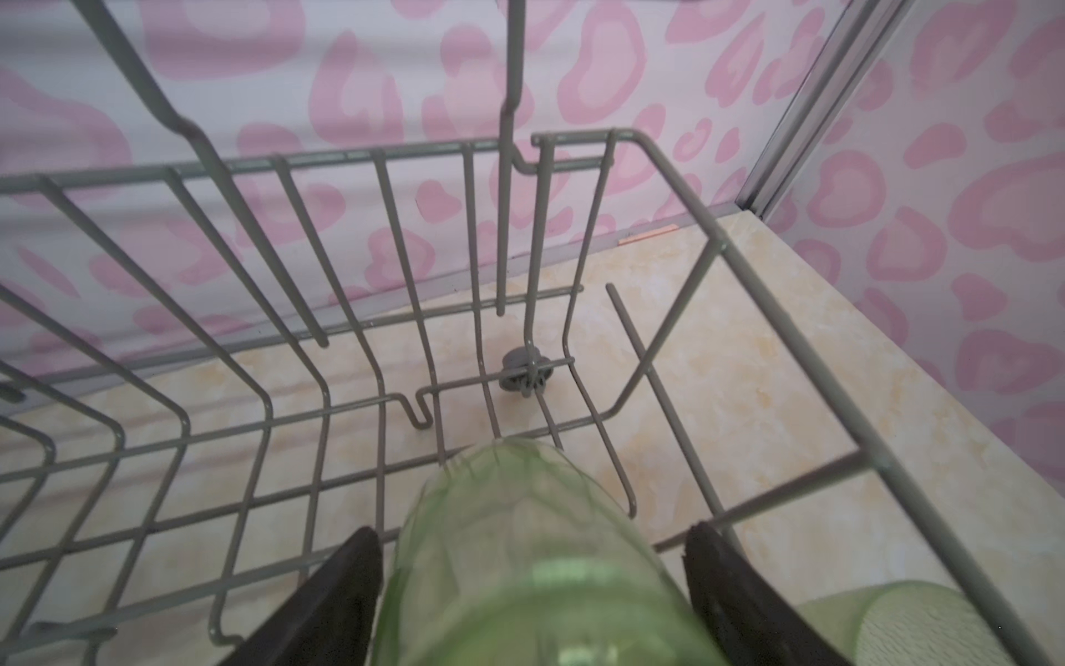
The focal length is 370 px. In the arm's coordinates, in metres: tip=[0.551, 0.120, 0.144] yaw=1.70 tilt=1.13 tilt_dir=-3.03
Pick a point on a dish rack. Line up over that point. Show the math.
Dish rack: at (527, 371)
Where the gripper would land: (514, 599)
Error right in the image ≈ 0.005 m
Error up in the image ≈ 0.105 m
Image right, in the arm's axes = (cos(yaw), sin(yaw)) = (cos(1.70), sin(1.70)) = (-0.129, 0.992)
Image up, in the arm's axes = (-sin(yaw), cos(yaw)) = (-0.992, -0.129)
Move = error right × image right + error up × image up = 0.005 × (-0.129, 0.992) + 0.105 × (-0.992, -0.129) = (-0.105, -0.009) m
Goal = tip + move = (0.551, 0.120) + (-0.105, -0.009) = (0.446, 0.111) m
Distance to move = √((-0.105)² + (-0.009)²) = 0.105 m
Lined up to begin with (within 0.02 m)? 0.105 ≥ 0.02, so no
